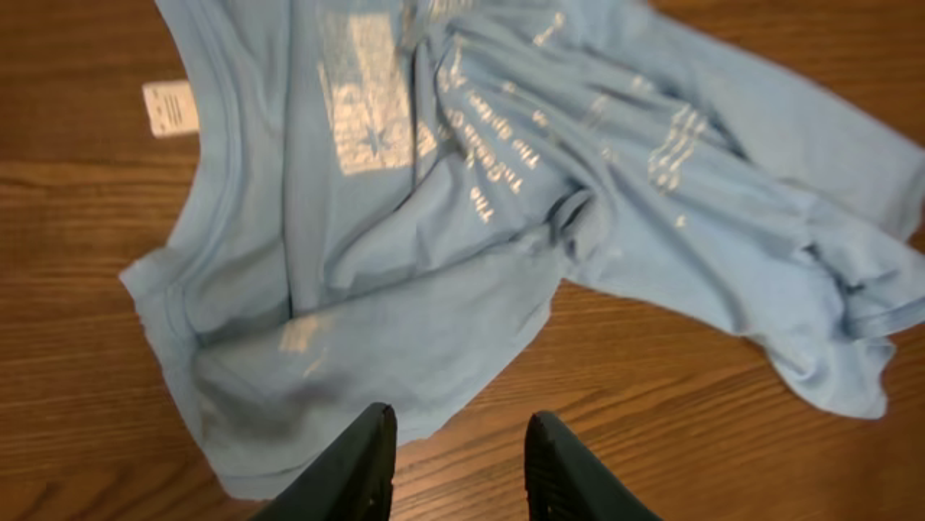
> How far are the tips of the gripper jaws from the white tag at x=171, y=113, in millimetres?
242 mm
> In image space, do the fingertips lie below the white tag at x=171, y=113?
yes
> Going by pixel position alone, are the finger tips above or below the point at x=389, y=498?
above
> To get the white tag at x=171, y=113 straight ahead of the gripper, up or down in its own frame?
up
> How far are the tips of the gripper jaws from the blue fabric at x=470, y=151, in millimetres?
222 mm
